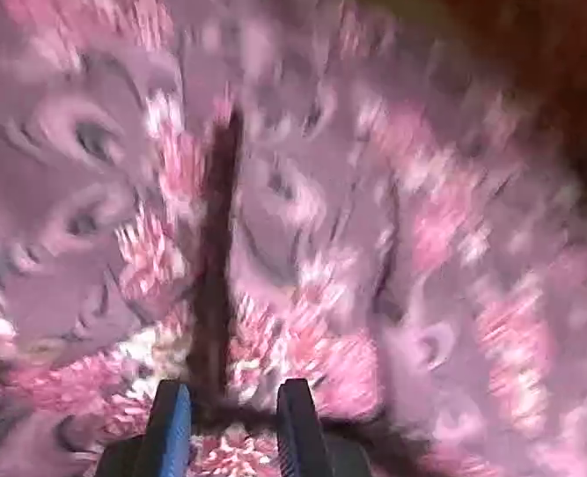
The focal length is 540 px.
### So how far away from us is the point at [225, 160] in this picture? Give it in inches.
7.1 inches

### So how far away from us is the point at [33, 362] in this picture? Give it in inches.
4.9 inches

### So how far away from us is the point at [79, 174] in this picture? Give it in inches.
5.9 inches

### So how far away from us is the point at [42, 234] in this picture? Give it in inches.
5.4 inches

